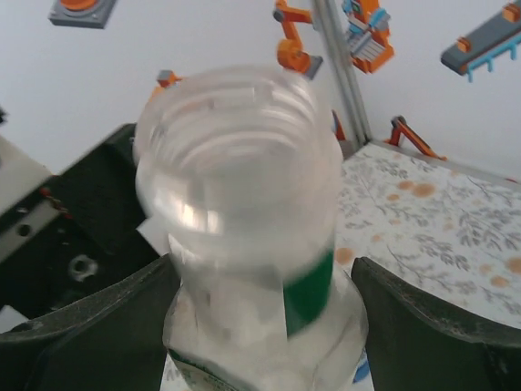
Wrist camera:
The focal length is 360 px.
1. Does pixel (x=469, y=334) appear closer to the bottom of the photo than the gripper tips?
Yes.
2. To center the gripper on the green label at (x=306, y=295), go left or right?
Right.
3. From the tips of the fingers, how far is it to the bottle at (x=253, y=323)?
1.8 in.
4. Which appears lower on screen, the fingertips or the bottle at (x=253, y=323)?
The bottle at (x=253, y=323).
